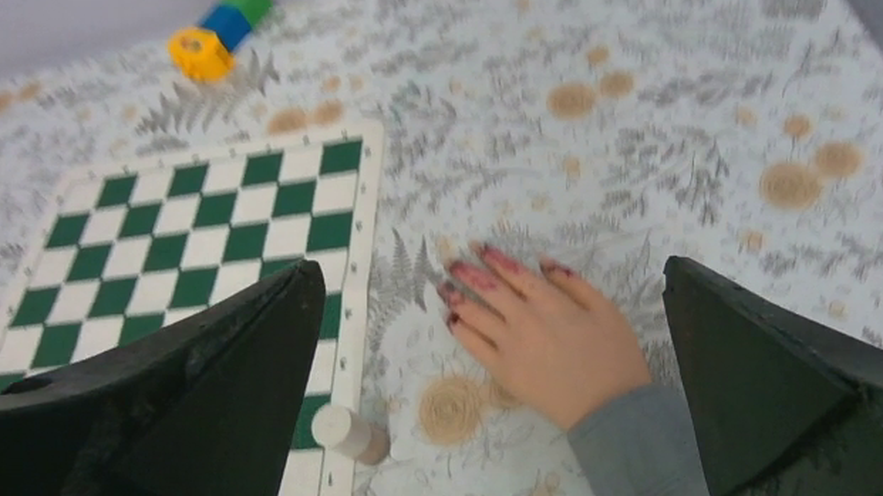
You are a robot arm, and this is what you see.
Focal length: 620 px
range to the white cap at pixel (340, 429) from gripper tips: 23.3 cm
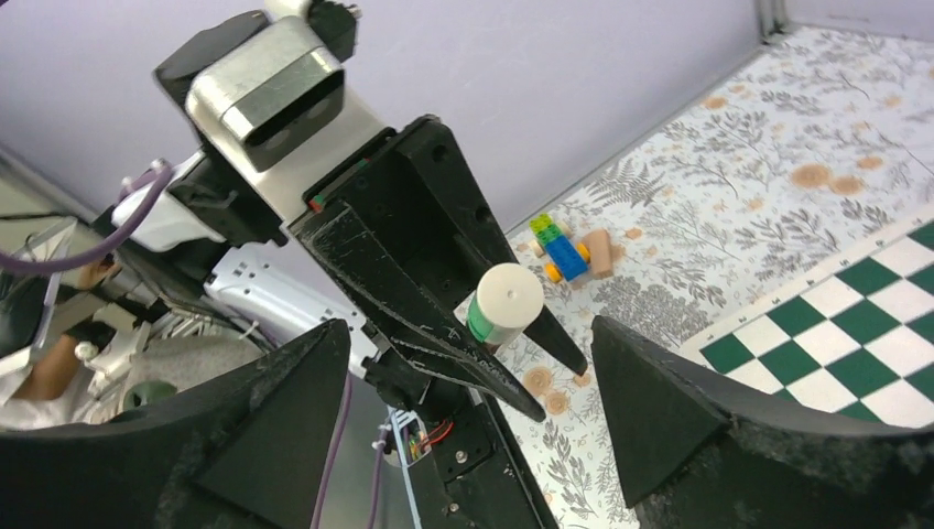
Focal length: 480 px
range to the round white cap at pixel (510, 292) from gripper tips: 2.4 cm
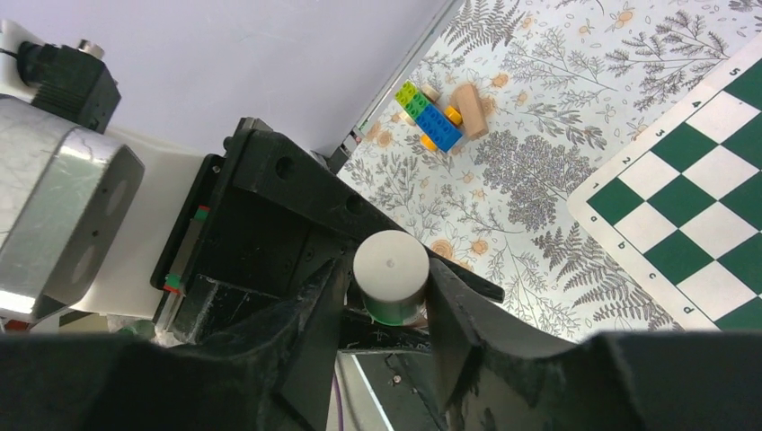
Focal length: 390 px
range to the chessboard at pixel (668, 204) from gripper tips: 33.7 cm
